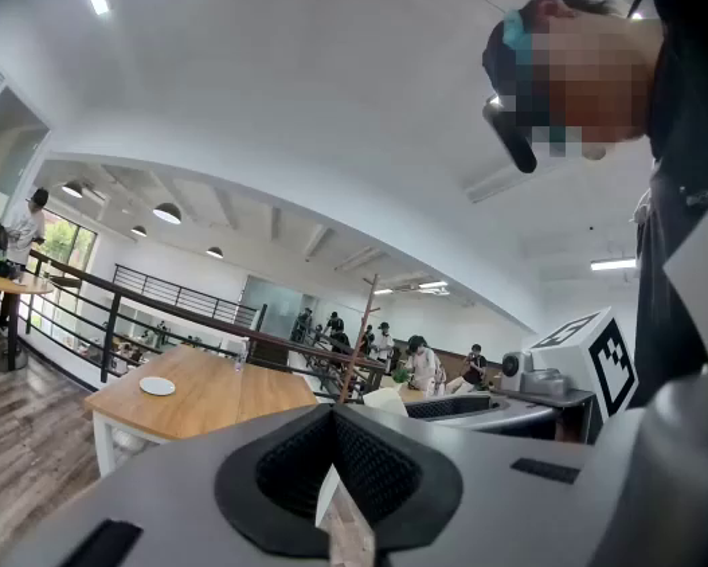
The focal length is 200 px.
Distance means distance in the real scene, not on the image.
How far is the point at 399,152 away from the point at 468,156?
836 mm

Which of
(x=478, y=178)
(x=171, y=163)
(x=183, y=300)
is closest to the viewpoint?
(x=171, y=163)

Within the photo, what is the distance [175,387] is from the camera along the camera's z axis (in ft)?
2.041

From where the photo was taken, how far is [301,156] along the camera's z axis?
1.829 m

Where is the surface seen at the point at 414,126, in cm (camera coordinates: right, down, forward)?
(70.9, -178.1, 201.1)

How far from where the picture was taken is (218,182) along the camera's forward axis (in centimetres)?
152.9

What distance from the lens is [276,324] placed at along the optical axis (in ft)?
23.721

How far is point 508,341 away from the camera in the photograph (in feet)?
12.923

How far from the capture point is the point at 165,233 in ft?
17.932

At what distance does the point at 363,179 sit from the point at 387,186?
297 mm

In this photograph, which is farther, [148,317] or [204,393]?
[148,317]

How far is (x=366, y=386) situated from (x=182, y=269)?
760.7 centimetres

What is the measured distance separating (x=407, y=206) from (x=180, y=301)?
771.6 centimetres

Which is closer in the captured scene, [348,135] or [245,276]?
[348,135]

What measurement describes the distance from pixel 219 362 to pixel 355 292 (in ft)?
21.047

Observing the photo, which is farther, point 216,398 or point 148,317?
point 148,317

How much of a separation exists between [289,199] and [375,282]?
1.046 m

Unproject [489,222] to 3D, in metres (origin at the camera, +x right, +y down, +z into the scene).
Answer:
(2.112, -0.977, 2.867)

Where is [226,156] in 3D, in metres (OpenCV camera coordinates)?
(-1.140, -1.211, 1.524)

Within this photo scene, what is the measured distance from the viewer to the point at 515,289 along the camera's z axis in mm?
2998

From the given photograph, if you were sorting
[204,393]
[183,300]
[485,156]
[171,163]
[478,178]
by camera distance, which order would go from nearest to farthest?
[204,393] → [171,163] → [485,156] → [478,178] → [183,300]

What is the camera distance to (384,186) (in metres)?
2.170

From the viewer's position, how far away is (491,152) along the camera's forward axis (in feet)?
6.513
